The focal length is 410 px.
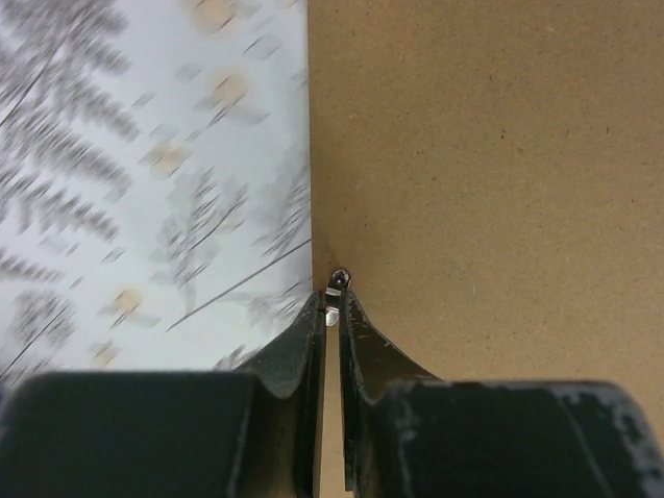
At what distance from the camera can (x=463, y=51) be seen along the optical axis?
0.418ft

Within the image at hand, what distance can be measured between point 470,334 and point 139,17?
158mm

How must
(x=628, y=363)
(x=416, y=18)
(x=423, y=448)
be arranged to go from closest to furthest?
(x=423, y=448) < (x=416, y=18) < (x=628, y=363)

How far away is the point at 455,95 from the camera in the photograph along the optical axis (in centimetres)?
13.1

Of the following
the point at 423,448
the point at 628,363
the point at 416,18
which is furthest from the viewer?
the point at 628,363

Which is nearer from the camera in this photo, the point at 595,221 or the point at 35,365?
the point at 595,221

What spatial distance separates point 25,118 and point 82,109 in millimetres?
20

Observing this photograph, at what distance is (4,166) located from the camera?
0.469ft

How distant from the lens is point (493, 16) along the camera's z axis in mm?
124

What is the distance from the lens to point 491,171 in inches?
5.43

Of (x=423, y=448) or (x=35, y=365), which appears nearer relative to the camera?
(x=423, y=448)

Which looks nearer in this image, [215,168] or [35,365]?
[215,168]

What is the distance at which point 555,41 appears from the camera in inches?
4.94

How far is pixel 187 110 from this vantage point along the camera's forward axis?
0.136 m

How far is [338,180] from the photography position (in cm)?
14.1

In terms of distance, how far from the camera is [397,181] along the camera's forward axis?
14.0 centimetres

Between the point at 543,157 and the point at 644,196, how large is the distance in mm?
39

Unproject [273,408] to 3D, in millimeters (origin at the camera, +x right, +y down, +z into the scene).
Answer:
(-6, 16, 41)

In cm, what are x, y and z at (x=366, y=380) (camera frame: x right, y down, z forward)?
(0.6, 2.3, 7.2)

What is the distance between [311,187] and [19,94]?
10.1 cm

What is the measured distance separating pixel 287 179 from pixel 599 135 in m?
0.106

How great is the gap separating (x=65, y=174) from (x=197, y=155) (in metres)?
0.048

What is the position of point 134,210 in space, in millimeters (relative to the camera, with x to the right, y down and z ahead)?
(-71, -14, 147)
